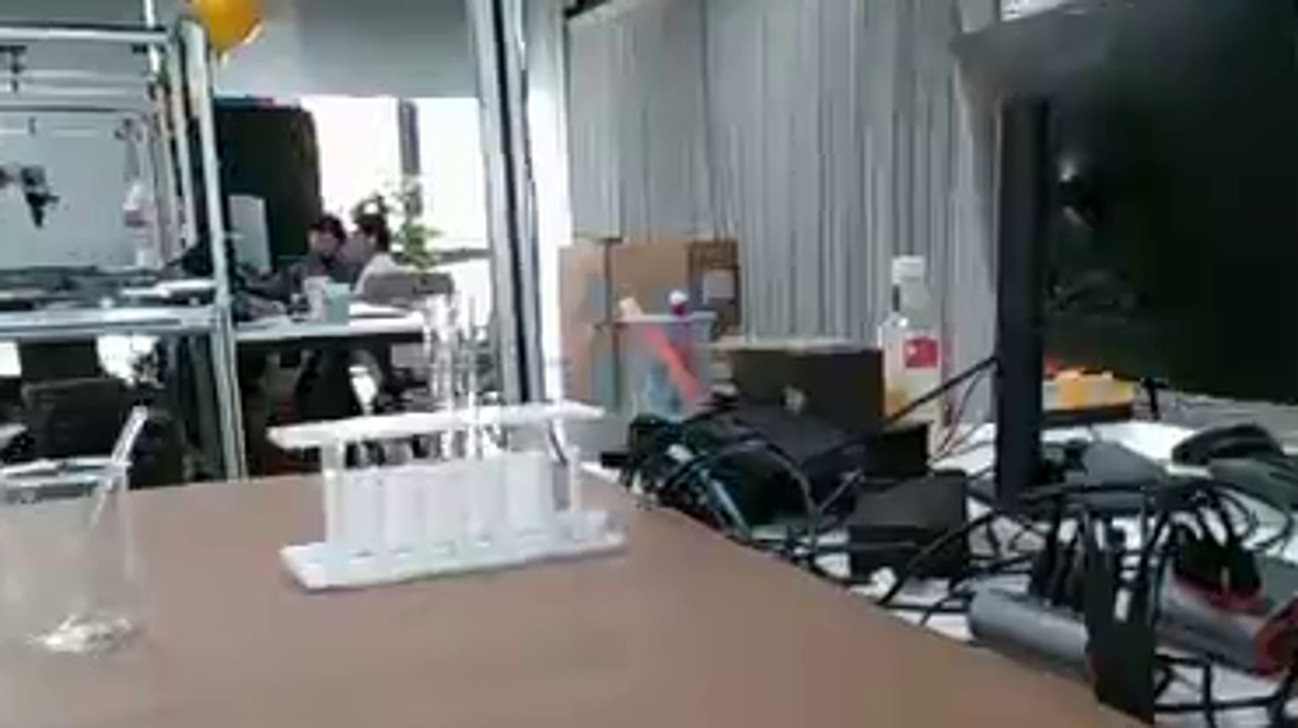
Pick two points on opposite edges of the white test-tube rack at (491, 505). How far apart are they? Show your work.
True size ~ 11.1 cm
Edge pixels: (435, 411), (454, 571)
Size in pixels = sqrt((454 - 435)**2 + (571 - 411)**2) = 161 px
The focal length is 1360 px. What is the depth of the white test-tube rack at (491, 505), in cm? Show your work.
Depth = focal length * true size / size in pixels = 1360 * 11.1 / 161 = 93.8 cm
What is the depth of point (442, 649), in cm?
73.9
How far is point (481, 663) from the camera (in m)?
0.716
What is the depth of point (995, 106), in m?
1.268
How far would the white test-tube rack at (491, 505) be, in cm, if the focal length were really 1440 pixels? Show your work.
Depth = focal length * true size / size in pixels = 1440 * 11.1 / 161 = 99.3 cm
